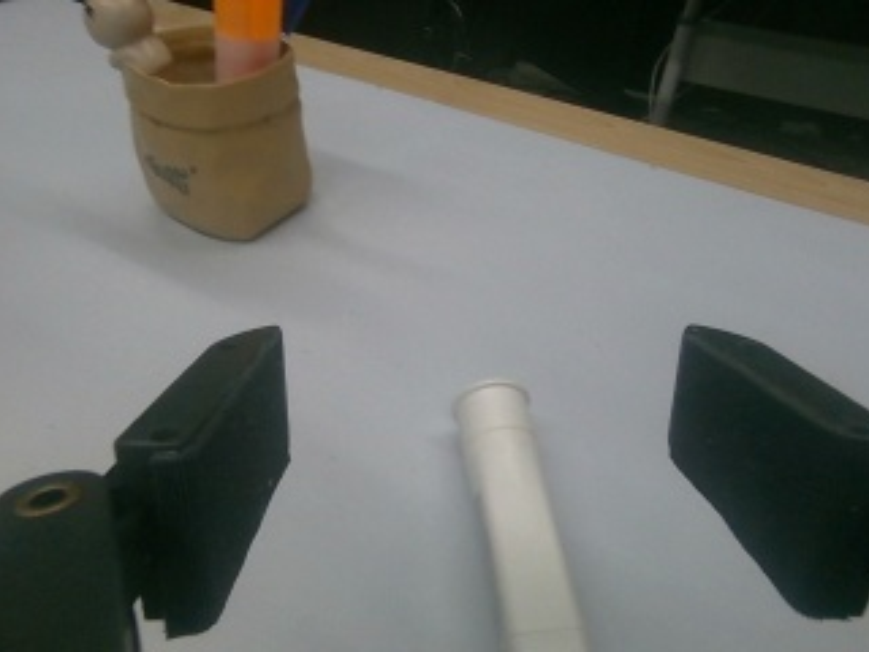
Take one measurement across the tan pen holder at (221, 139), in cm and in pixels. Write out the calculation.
Real size: about 7.6 cm
Edge pixels: (137, 146), (300, 120)
Size in pixels = sqrt((300 - 137)^2 + (146 - 120)^2) = 165 px
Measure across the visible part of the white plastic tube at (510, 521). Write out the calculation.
Real size: about 1.7 cm
Edge pixels: (488, 526), (549, 513)
Size in pixels = sqrt((549 - 488)^2 + (526 - 513)^2) = 62 px
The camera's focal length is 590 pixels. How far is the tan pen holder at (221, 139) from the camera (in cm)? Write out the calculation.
Depth = focal length * real size / size in pixels = 590 * 7.6 / 165 = 27.2 cm
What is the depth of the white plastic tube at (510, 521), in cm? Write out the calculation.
Depth = focal length * real size / size in pixels = 590 * 1.7 / 62 = 16.2 cm
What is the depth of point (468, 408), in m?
0.190
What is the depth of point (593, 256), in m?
0.284
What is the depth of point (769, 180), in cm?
37.6
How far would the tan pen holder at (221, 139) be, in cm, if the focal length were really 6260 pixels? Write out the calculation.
Depth = focal length * real size / size in pixels = 6260 * 7.6 / 165 = 288.3 cm
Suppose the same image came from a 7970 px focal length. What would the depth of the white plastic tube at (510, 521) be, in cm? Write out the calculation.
Depth = focal length * real size / size in pixels = 7970 * 1.7 / 62 = 218.5 cm
